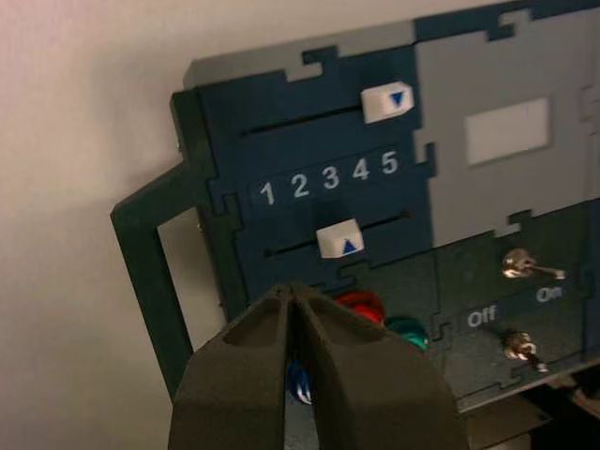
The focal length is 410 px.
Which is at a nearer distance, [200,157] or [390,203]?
[200,157]

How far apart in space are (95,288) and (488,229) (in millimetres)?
233

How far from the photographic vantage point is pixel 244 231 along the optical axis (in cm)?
17.8

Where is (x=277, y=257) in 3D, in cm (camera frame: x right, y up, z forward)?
(-1.1, -1.5, 18.6)

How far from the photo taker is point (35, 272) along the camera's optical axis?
0.232 meters

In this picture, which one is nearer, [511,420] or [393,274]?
[393,274]

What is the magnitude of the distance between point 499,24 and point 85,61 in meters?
0.212

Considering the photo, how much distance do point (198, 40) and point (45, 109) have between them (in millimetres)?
95

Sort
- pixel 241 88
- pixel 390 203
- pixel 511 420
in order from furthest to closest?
pixel 511 420 > pixel 390 203 > pixel 241 88

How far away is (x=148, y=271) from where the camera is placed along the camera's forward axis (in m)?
0.168

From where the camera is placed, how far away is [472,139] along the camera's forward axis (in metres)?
0.205

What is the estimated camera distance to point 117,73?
0.730ft

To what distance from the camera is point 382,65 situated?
180 millimetres

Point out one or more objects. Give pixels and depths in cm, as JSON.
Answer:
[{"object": "twin top slider", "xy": [387, 100], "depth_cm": 16.9}, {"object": "bottom slider", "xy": [340, 239], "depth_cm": 17.8}]

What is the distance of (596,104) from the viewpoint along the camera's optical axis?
0.736 feet

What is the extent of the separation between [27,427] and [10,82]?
0.220 metres

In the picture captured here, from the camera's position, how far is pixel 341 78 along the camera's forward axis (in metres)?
0.175

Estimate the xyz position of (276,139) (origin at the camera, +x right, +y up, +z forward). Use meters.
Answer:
(-0.011, 0.036, 0.172)
